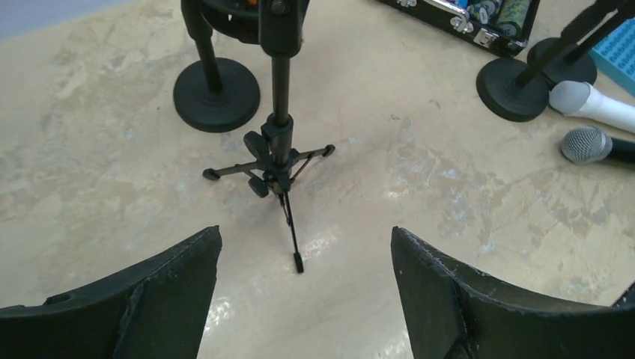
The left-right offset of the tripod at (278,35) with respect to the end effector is 1.2 centimeters left.
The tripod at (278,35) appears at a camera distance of 15.1 centimeters.
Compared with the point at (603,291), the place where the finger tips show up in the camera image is higher.
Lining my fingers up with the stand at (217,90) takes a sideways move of 12.3 centimeters left.
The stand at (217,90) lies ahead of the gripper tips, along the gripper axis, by 27.6 centimeters.
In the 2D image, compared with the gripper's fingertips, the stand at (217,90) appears higher.
